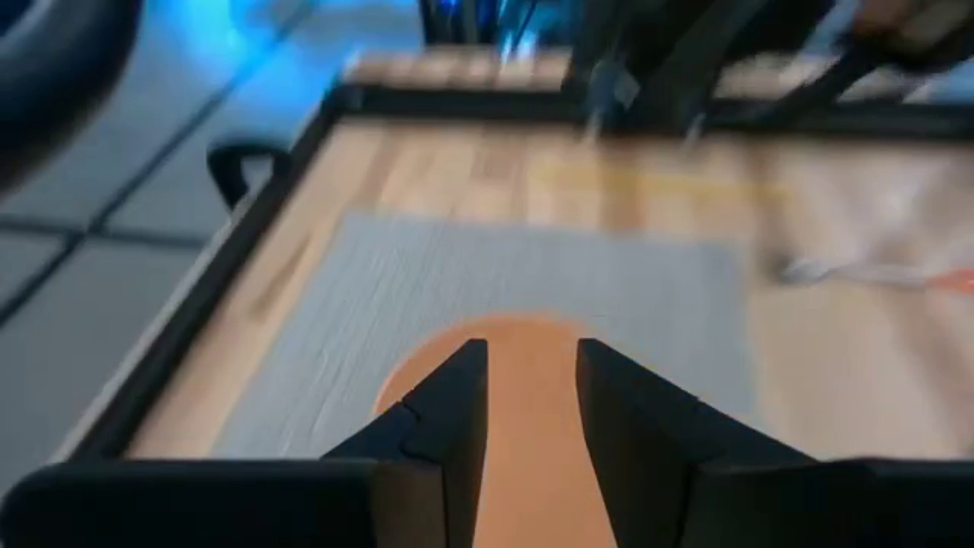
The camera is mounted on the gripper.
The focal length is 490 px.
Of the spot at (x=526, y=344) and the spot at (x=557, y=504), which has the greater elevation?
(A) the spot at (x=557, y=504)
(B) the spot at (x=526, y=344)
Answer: B
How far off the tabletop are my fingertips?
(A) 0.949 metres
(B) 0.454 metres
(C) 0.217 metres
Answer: C
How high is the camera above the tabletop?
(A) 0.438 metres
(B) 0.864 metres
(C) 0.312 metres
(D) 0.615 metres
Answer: C
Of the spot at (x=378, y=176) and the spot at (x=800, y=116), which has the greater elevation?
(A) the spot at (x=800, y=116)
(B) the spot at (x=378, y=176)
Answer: A
